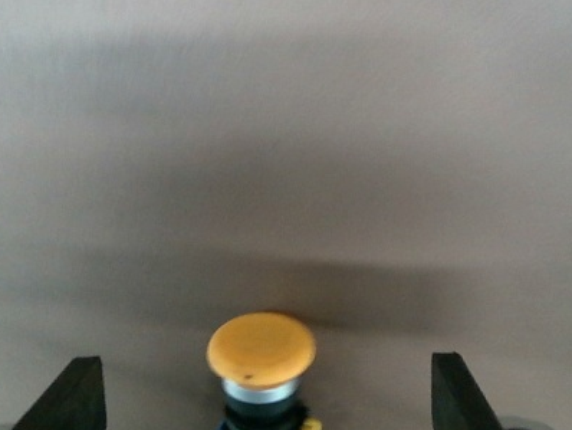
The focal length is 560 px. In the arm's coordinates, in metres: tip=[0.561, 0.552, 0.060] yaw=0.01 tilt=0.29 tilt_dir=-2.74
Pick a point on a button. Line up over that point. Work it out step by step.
Button: pixel (260, 350)
Spot straight below the gripper: (313, 282)
Error right in the picture: about -0.014 m
Error up in the picture: about -0.019 m
Picture right, in the arm's axes = (cos(yaw), sin(yaw)) = (cos(0.01), sin(0.01)) = (1.000, 0.010)
Picture up, in the arm's axes = (-sin(yaw), cos(yaw)) = (-0.010, 1.000)
Move = error right * picture right + error up * picture up = -0.014 * (1.000, 0.010) + (-0.019) * (-0.010, 1.000) = (-0.014, -0.019) m
New position = tip + move = (0.561, 0.552) + (-0.014, -0.019) = (0.547, 0.533) m
Length of the move = sqrt((-0.014)^2 + (-0.019)^2) = 0.024 m
Lined up before the move (within 0.02 m)? 0.024 >= 0.02, so no
